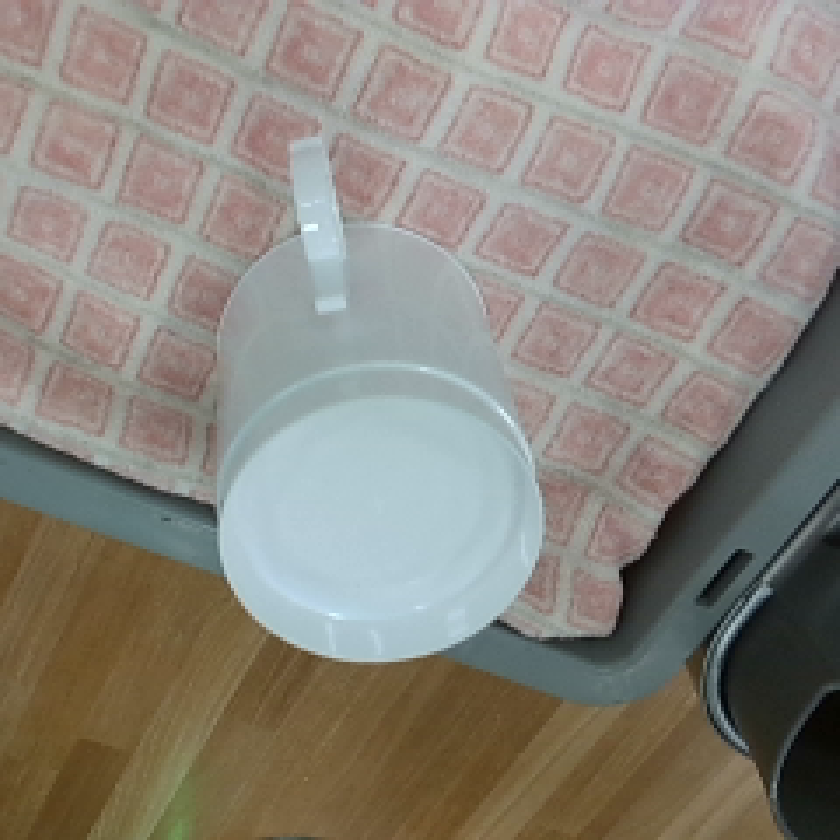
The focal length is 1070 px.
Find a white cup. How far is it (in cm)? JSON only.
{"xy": [383, 516], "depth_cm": 21.8}
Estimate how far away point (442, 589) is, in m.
0.224
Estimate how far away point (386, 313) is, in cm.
22.4
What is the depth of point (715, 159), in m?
0.261
